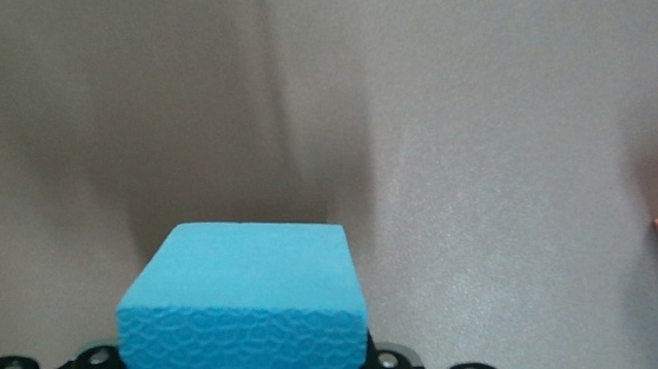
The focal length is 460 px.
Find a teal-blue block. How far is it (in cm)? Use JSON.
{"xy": [242, 322], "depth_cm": 10.1}
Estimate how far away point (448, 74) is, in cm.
16.1
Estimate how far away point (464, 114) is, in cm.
16.3
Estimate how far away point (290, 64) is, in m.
0.165
